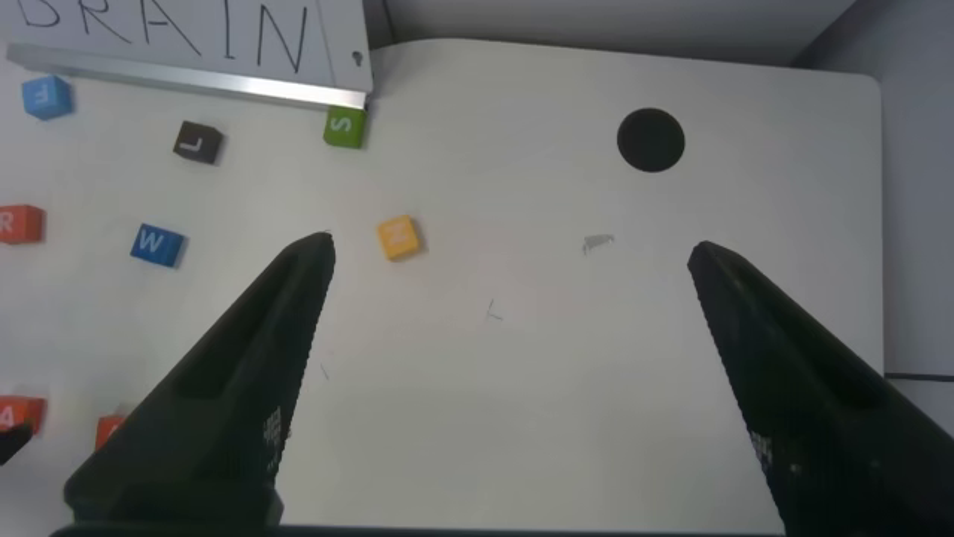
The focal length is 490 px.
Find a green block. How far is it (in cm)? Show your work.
Position in the image: (346, 118)
Edges: (342, 146), (347, 108)
Span in pixels = √((347 − 342)² + (146 − 108)²) = 38 px
True span ≈ 3.3 cm
Depth = focal length × true span / span in pixels = 490 × 3.3 / 38 = 42.6 cm
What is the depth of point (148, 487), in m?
0.062
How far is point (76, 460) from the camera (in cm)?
39.1
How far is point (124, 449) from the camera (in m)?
0.067
